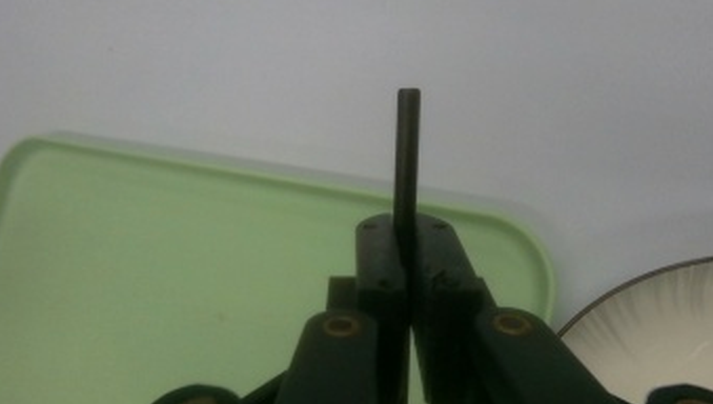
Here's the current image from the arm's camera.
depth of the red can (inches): not visible
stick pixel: (406, 156)
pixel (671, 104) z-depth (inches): 7.8
